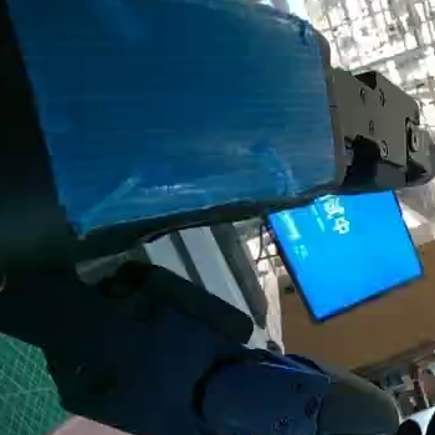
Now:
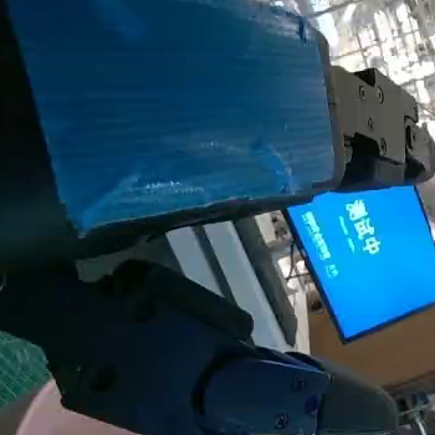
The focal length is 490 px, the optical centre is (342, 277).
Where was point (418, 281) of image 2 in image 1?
[389, 261]
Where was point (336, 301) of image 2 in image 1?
[307, 282]
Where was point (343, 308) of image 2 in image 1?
[314, 289]
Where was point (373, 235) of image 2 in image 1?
[343, 215]
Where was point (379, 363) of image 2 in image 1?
[353, 345]
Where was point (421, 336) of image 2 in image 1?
[395, 317]
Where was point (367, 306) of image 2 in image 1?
[338, 287]
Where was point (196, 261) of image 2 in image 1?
[162, 243]
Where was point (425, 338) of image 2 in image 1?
[398, 319]
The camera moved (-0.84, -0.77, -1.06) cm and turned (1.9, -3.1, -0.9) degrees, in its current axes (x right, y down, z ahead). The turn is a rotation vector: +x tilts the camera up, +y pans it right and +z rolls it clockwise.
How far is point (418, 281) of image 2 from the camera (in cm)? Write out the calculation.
In image 1: (389, 261)
Lens distortion: small
Without the rotation = (389, 261) rotated by (-1.9, 3.1, 0.9) degrees = (416, 278)
Parallax in y = 278 - 281 = -3 px, too small to triangulate
Depth ≈ 134.4 cm
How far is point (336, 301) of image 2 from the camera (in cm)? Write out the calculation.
In image 1: (307, 282)
Lens distortion: small
Without the rotation = (307, 282) rotated by (-1.9, 3.1, 0.9) degrees = (333, 298)
Parallax in x = 333 - 336 = -3 px, too small to triangulate
Depth ≈ 131.0 cm
